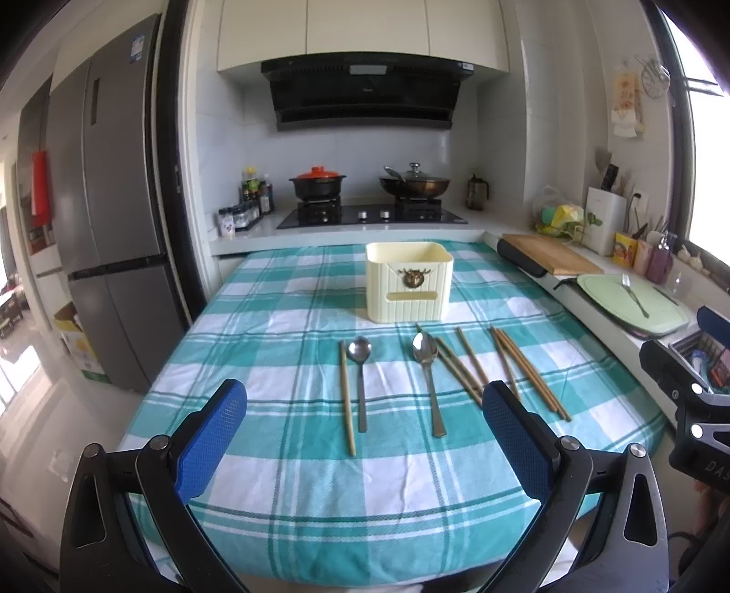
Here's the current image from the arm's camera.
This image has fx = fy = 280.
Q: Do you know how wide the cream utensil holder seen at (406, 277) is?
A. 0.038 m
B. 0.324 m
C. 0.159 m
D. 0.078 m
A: C.
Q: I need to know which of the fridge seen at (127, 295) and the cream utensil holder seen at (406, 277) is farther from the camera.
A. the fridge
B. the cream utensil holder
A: A.
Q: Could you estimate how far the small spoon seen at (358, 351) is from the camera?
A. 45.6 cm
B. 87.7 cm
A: A.
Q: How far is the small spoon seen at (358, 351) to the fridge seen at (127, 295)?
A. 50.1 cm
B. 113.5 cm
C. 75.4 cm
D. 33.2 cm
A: B.
